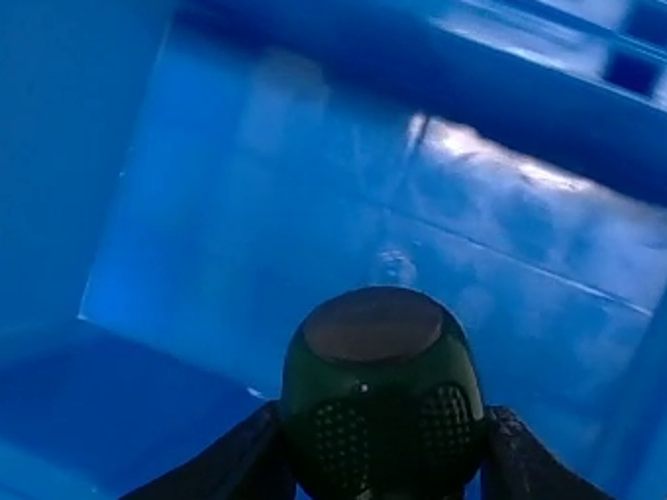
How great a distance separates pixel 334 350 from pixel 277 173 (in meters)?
0.175

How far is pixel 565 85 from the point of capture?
17.5 centimetres

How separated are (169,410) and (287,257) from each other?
0.073 meters

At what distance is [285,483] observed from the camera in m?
0.131

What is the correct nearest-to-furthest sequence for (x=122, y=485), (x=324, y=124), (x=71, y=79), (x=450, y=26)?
(x=450, y=26) → (x=122, y=485) → (x=71, y=79) → (x=324, y=124)

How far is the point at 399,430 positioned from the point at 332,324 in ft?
0.078

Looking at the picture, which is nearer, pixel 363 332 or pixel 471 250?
pixel 363 332

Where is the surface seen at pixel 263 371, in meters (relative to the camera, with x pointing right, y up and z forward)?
(-0.027, -0.047, 0.299)

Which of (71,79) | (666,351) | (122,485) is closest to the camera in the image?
(122,485)

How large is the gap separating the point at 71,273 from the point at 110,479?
0.120 meters

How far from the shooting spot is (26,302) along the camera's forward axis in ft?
0.924

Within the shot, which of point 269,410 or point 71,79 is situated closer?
point 269,410

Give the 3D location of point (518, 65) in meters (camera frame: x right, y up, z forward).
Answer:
(0.042, 0.041, 0.175)

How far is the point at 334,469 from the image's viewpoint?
0.407 ft

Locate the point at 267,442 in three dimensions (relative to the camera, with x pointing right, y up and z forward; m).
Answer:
(-0.010, -0.030, 0.120)

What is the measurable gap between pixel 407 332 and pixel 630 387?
6.36 inches

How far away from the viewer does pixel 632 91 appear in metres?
0.163

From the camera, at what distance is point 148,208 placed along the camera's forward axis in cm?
30.8

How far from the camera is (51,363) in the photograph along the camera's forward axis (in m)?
0.265

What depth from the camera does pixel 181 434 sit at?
24.5 centimetres

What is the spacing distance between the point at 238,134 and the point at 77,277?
83 millimetres

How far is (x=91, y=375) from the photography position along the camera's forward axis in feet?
0.875

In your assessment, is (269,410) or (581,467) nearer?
(269,410)
